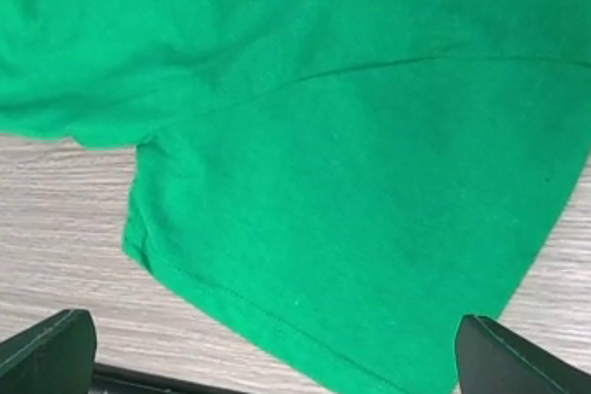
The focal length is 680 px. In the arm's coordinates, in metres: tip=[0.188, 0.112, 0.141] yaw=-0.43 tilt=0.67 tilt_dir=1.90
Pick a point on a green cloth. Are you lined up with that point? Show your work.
Green cloth: at (358, 37)
Where the gripper would land if lowered vertically: (439, 171)
Error right in the image ~ -0.034 m
Error up in the image ~ 0.046 m
Image right, in the arm's axes = (cos(yaw), sin(yaw)) = (cos(-0.43), sin(-0.43)) = (0.909, -0.417)
Image up, in the arm's axes = (-sin(yaw), cos(yaw)) = (0.417, 0.909)
Move = error right * image right + error up * image up = -0.034 * (0.909, -0.417) + 0.046 * (0.417, 0.909) = (-0.012, 0.056) m
Goal = tip + move = (0.188, 0.112) + (-0.012, 0.056) = (0.176, 0.168) m
Distance to move = sqrt((-0.012)**2 + 0.056**2) = 0.057 m
Lined up (within 0.02 m)? 0.057 >= 0.02, so no
